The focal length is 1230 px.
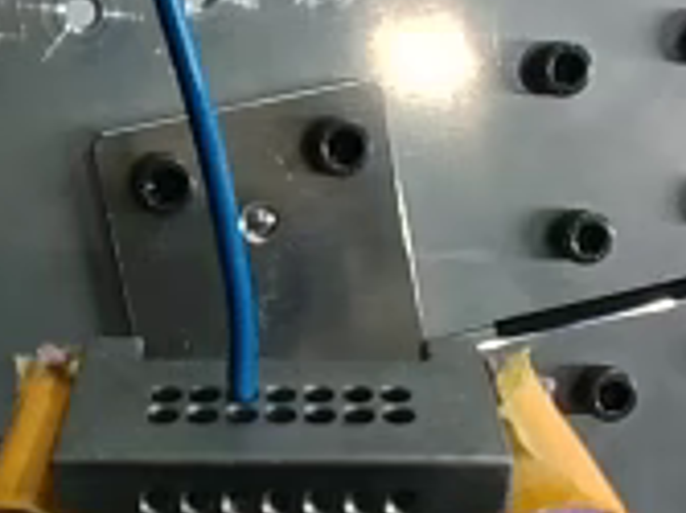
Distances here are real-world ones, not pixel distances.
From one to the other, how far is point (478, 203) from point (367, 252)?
2.3 centimetres

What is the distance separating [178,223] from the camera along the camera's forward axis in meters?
0.204

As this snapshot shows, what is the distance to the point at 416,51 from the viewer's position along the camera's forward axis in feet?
0.703

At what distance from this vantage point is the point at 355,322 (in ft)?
0.705

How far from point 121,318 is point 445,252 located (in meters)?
0.059

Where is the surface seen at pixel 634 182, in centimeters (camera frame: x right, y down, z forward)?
(5.3, -1.3, 22.8)

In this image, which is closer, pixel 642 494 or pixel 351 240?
pixel 351 240

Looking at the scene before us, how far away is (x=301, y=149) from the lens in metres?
0.208

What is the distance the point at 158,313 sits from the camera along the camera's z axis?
0.207 m

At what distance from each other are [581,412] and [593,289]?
23mm

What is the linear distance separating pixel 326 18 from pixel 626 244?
6.9 centimetres

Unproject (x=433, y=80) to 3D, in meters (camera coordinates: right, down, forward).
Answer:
(0.016, -0.031, 0.216)

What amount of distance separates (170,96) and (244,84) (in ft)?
0.042

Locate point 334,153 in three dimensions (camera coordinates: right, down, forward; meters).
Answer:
(-0.001, -0.017, 0.209)

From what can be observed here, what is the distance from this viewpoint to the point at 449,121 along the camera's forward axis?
0.715 ft

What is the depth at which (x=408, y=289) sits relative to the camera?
0.216 metres

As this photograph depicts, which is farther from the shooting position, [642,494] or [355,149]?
[642,494]

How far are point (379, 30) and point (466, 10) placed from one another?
0.62 inches

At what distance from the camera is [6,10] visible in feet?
0.645

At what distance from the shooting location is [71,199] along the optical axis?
0.204 meters
